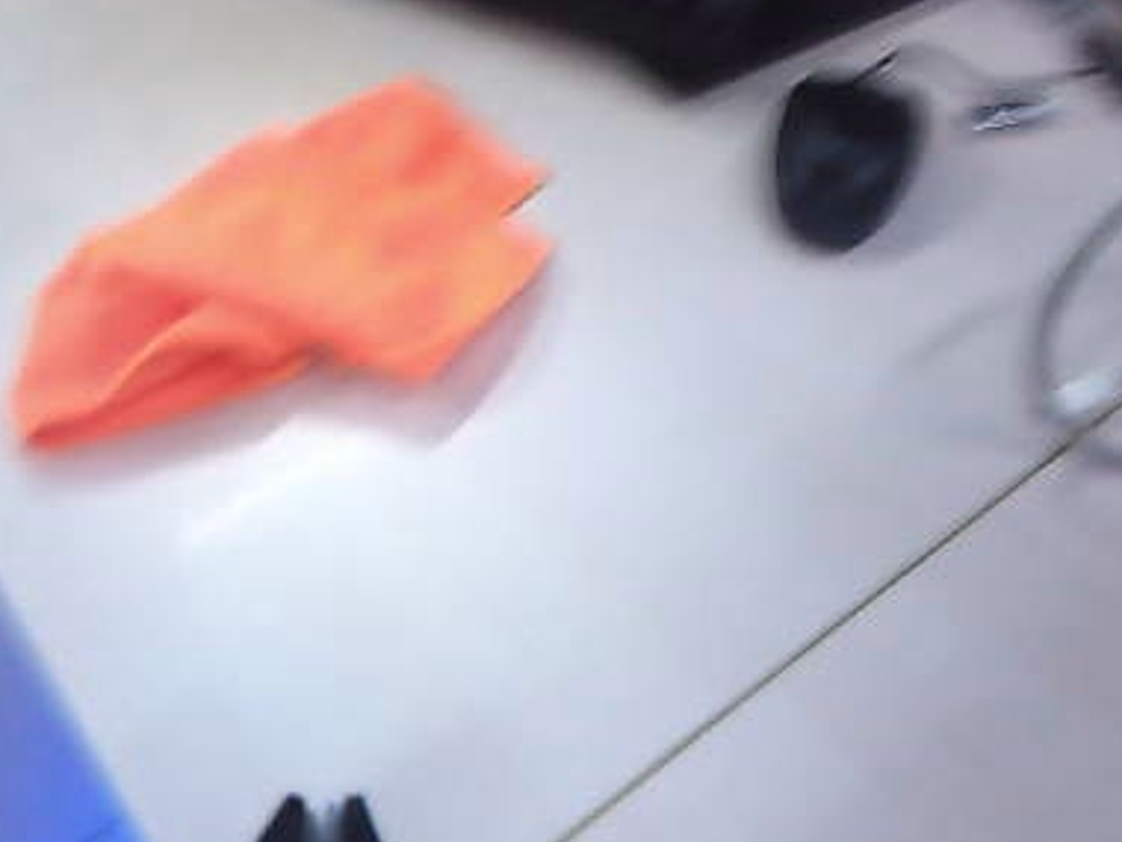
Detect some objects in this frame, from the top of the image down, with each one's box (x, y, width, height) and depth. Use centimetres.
1. black computer mouse: [774, 77, 150, 174], 56.4 cm
2. orange cloth: [12, 80, 537, 366], 56.1 cm

